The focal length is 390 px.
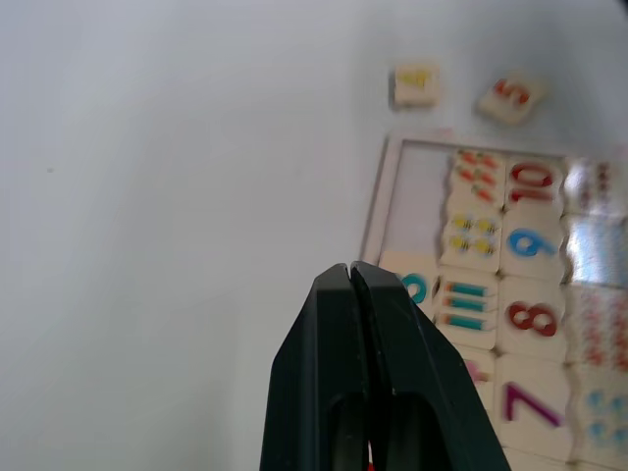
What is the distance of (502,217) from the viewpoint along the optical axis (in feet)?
0.63

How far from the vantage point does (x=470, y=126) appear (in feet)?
0.74

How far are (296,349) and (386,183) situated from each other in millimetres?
156

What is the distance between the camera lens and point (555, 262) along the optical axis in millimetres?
178

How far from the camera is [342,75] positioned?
0.839ft

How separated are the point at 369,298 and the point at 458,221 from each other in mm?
134

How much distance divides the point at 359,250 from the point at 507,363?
0.08 metres

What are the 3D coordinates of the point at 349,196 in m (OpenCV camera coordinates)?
(0.018, -0.020, 0.210)

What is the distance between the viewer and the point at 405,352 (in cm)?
6.4

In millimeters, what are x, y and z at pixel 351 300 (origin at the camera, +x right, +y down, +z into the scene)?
(7, 13, 75)

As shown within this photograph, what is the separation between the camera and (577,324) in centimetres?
16.5

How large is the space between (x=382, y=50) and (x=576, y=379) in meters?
0.22

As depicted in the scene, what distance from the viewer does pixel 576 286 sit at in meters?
0.17

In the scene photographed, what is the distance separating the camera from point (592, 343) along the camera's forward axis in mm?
160

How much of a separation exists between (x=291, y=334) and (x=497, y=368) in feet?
0.41

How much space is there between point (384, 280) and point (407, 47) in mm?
231

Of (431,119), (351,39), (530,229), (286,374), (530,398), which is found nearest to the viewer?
(286,374)

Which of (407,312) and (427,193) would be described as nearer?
(407,312)

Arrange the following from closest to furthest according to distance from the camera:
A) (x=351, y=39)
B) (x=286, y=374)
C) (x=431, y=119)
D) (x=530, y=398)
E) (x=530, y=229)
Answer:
(x=286, y=374) < (x=530, y=398) < (x=530, y=229) < (x=431, y=119) < (x=351, y=39)

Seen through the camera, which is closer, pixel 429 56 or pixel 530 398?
pixel 530 398

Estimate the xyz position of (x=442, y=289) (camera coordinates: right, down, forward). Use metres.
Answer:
(0.058, 0.026, 0.178)

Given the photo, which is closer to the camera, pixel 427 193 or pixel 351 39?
pixel 427 193

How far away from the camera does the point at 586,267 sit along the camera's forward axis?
0.577 ft
